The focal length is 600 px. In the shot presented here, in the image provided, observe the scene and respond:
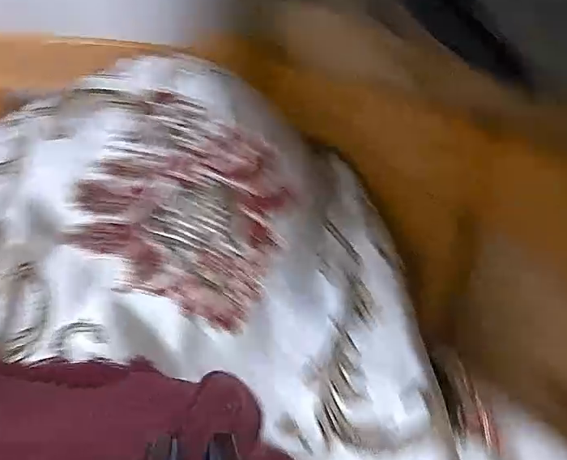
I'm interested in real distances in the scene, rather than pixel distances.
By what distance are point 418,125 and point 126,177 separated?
196 millimetres

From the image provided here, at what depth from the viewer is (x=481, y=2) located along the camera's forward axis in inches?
10.01

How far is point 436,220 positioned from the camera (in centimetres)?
38.3

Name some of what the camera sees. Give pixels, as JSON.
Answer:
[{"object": "maroon cloth", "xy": [23, 432]}]

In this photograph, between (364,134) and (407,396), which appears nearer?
(407,396)

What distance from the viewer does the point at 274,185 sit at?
0.43m

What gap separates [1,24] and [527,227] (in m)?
0.53

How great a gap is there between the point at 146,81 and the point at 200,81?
1.69 inches

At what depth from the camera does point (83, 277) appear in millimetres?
337

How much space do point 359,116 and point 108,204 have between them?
0.20 m

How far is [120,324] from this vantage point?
1.064 ft

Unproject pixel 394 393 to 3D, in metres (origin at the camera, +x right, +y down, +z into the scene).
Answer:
(0.058, 0.081, 0.296)

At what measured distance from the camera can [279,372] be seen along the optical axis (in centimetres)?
33.3

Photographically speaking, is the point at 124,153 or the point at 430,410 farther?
the point at 124,153

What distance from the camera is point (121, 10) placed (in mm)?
609

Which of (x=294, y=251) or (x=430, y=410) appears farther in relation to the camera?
(x=294, y=251)

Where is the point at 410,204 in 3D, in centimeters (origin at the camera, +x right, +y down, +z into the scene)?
(8.5, -1.8, 40.1)

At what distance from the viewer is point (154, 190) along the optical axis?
0.39 meters
